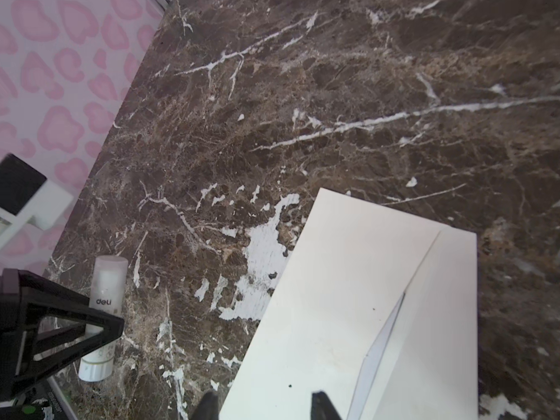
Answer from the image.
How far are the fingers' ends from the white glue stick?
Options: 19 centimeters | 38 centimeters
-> 19 centimeters
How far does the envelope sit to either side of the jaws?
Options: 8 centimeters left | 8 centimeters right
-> 8 centimeters right
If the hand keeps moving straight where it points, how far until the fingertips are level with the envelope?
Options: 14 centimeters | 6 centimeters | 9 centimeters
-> 9 centimeters
